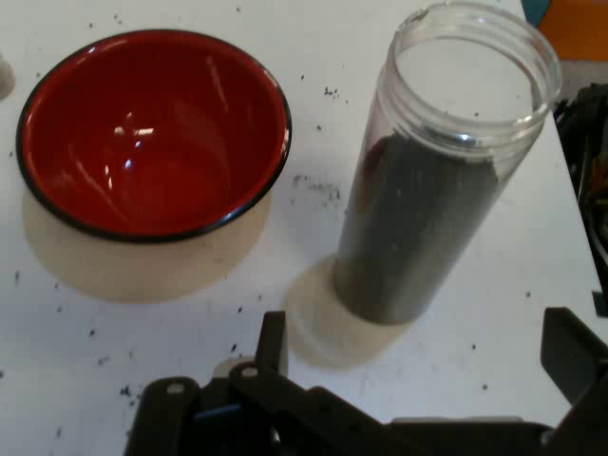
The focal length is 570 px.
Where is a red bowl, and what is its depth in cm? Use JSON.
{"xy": [155, 135], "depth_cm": 39.3}
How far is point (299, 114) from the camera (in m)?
0.423
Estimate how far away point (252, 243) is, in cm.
36.8
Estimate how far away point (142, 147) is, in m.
0.390
